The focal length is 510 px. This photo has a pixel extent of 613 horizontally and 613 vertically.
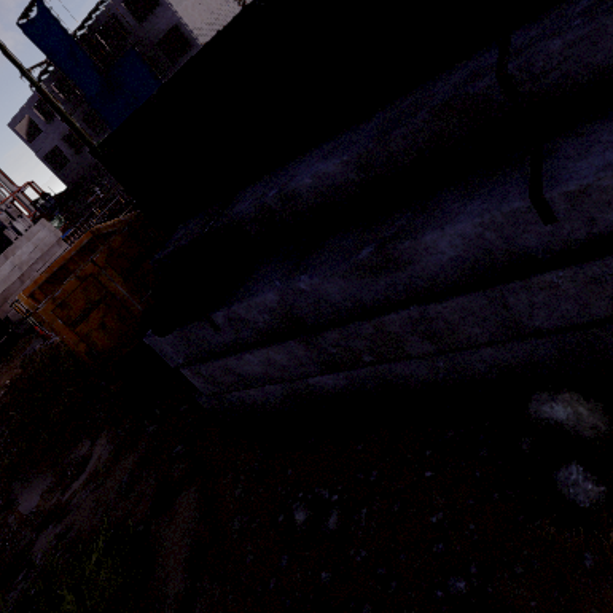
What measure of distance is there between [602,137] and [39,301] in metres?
9.06

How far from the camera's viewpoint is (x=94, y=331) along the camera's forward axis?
6181mm

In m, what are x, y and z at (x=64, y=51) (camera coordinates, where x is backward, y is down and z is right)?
(-40.16, -22.04, -20.94)

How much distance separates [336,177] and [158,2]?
158 ft

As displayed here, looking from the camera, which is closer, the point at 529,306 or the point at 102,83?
the point at 529,306

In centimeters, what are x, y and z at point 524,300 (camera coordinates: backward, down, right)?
(-269, -5, 107)

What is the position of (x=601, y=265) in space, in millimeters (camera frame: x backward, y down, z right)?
(-2426, -202, 1293)

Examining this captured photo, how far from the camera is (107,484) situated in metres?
5.49

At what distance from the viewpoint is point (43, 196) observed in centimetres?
5308

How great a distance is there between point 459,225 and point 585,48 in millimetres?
961

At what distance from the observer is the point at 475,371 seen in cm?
317

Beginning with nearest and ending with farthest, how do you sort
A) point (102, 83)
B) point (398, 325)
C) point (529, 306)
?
point (529, 306) < point (398, 325) < point (102, 83)

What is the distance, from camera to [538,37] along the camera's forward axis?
2.61m

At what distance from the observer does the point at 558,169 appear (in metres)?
2.38

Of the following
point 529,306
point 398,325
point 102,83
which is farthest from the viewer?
point 102,83

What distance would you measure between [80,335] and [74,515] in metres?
2.01

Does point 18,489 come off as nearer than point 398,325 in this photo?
No

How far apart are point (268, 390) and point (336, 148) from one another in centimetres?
195

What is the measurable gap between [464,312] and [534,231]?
0.60 metres

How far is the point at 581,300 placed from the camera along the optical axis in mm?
2591

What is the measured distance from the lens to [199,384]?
4401 millimetres

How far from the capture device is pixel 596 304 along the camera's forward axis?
2.59m
